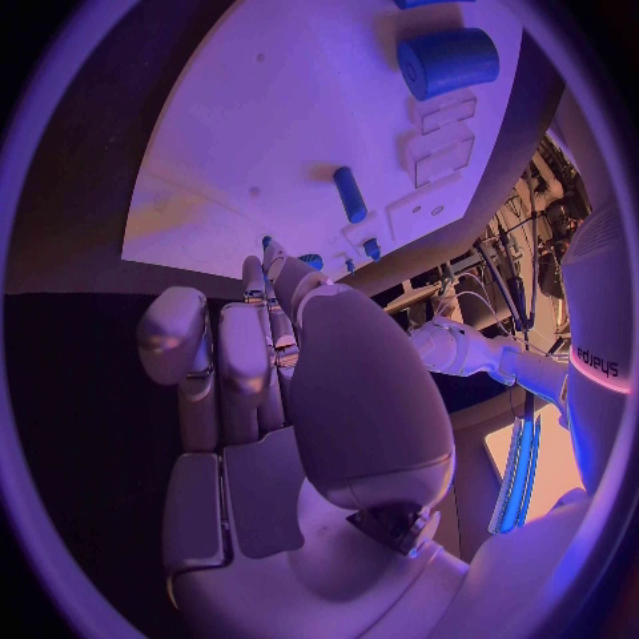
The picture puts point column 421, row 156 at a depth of 4.5 inches.
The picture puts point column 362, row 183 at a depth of 6.3 inches.
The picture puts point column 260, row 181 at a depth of 5.0 inches.
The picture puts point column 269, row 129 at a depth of 3.6 inches.
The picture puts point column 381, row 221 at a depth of 9.2 inches.
